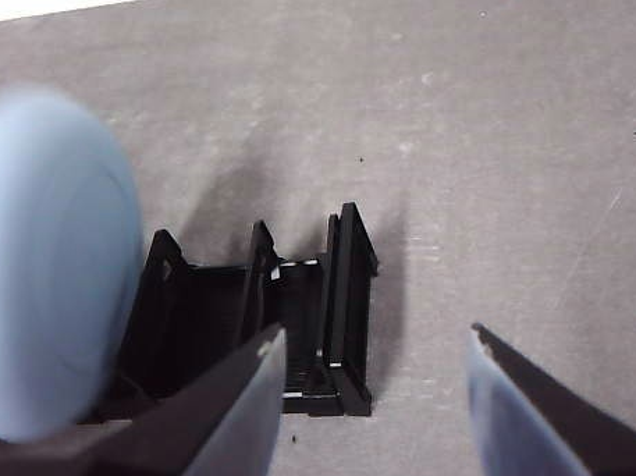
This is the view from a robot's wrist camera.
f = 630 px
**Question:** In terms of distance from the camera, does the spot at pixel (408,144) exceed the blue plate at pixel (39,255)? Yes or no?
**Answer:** Yes.

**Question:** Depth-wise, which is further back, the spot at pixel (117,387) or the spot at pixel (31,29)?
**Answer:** The spot at pixel (31,29).

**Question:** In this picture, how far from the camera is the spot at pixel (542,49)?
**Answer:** Approx. 22 inches.

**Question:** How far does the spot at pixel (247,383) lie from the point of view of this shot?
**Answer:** Approx. 4 inches.

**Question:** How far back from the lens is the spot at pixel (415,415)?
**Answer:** Approx. 16 inches.

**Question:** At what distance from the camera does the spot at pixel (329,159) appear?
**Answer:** Approx. 22 inches.

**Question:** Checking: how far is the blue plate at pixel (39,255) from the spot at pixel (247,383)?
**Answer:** Approx. 10 inches.

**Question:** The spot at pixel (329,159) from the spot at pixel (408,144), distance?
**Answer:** Approx. 3 inches.

